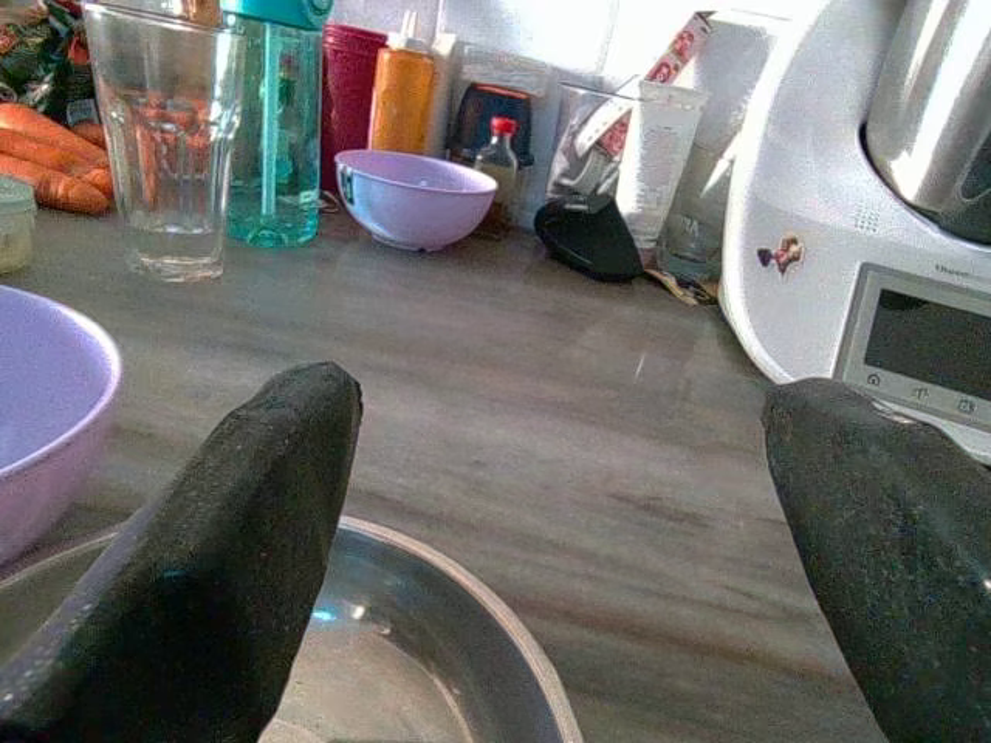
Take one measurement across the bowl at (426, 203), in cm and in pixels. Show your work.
Physical size ≈ 12.2 cm
Endpoints: (339, 190), (484, 213)
Size in the image = √((484 − 339)² + (213 − 190)²) = 147 px
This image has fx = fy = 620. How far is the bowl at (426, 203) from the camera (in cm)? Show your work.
Distance = focal length × physical size ÷ size in the image = 620 × 12.2 ÷ 147 = 51.5 cm
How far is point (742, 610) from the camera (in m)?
0.236
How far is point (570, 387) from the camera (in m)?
0.374
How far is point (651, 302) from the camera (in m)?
0.548
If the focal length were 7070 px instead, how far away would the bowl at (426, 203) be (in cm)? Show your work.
Distance = focal length × physical size ÷ size in the image = 7070 × 12.2 ÷ 147 = 586.8 cm
